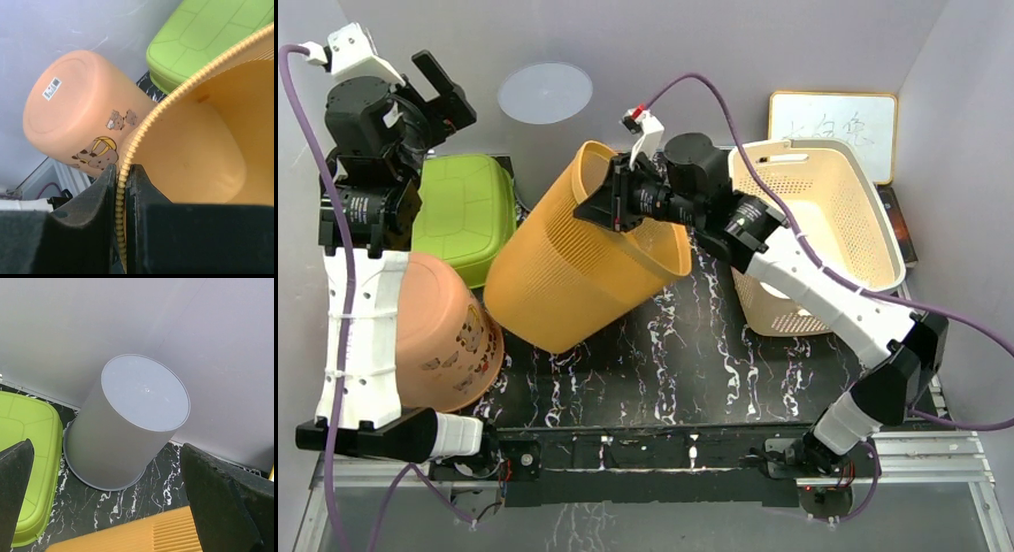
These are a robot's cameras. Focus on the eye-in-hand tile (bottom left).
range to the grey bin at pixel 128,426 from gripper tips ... 29.4 cm
